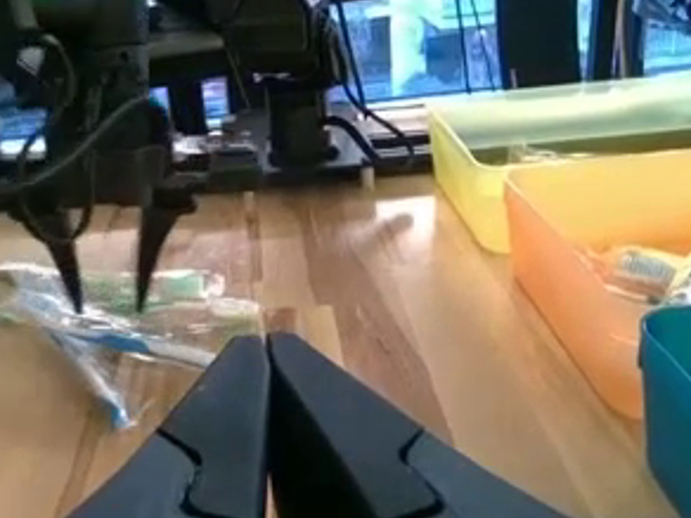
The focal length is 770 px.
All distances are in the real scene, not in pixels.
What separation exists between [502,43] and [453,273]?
2.980 metres

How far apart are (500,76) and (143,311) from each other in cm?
319.2

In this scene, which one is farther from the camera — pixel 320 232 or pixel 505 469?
pixel 320 232

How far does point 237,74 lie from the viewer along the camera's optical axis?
65.9cm

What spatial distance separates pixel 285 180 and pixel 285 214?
5.8cm

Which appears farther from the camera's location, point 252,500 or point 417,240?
point 417,240

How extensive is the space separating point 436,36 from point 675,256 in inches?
125.20

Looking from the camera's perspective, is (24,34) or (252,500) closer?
(252,500)

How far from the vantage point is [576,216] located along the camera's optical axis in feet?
1.759

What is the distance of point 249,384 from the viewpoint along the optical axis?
0.282ft

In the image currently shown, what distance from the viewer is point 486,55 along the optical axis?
3.567 m

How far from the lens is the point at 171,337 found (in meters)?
0.470

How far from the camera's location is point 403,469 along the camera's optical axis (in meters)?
0.068

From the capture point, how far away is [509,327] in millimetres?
474

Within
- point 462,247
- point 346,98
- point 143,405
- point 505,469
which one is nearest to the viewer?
point 505,469

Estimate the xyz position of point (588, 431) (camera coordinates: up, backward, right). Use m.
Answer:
(-0.081, -0.391, 0.111)

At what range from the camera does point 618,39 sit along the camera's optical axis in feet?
9.053

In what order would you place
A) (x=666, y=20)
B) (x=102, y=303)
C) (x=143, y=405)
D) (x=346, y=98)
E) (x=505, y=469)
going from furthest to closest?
1. (x=666, y=20)
2. (x=346, y=98)
3. (x=102, y=303)
4. (x=143, y=405)
5. (x=505, y=469)

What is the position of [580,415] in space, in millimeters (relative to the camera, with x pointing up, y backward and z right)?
(-75, -402, 111)

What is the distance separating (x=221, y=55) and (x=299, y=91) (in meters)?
0.369

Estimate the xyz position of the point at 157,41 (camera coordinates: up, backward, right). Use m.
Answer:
(0.304, -1.034, -0.262)

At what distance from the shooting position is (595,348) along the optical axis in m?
0.408

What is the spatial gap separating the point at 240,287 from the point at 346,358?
4.48 inches
